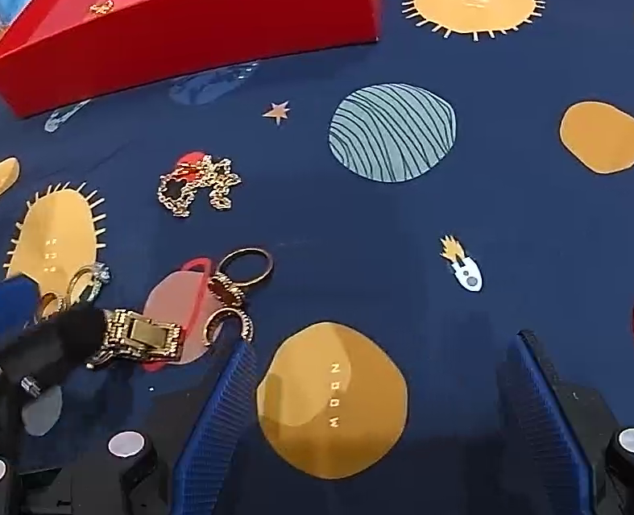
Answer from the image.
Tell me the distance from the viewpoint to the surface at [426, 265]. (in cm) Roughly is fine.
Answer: 15 cm
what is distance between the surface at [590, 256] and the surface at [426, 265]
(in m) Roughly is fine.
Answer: 0.05 m
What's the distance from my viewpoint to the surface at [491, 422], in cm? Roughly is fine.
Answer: 13 cm
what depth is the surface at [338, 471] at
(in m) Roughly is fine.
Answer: 0.13 m
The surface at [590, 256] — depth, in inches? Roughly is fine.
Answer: 5 in
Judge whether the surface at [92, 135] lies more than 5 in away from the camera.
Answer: Yes
